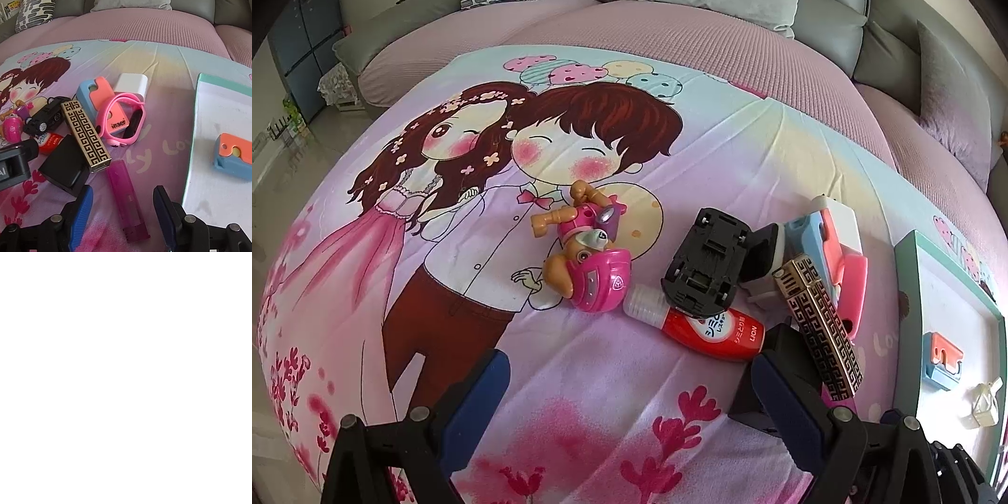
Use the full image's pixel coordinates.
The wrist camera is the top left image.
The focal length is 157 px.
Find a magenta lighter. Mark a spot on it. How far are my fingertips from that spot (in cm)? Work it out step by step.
Where the fingertips would meet: at (123, 191), depth ≈ 12.9 cm
Magenta lighter: at (128, 202), depth ≈ 13.3 cm
Forward = object depth − fingertip depth = 13.3 − 12.9 = 0.4 cm
Right of the fingertips ≈ 0.5 cm
Down from the fingertips ≈ 1.2 cm
Straight-line distance = √(forward² + right² + down²) = √(0.4² + 0.5² + 1.2²) = 1.4 cm
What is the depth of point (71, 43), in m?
0.352
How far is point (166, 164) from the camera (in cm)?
15.5
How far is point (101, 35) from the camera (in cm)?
36.5
